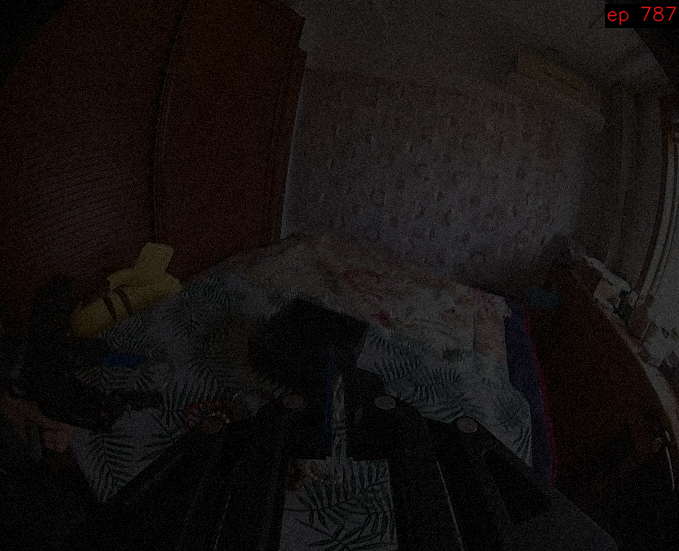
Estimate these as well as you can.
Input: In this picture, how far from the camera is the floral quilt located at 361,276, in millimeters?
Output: 1316
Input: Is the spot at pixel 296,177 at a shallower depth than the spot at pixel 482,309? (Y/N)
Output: N
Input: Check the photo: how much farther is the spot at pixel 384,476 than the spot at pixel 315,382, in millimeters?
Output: 139
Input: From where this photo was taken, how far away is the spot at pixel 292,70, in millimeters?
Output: 1069
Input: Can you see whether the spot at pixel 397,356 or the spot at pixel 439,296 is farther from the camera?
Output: spot at pixel 439,296
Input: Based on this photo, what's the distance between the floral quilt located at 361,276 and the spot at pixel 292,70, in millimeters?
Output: 1236
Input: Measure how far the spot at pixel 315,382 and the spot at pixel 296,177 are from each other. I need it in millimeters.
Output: 2484
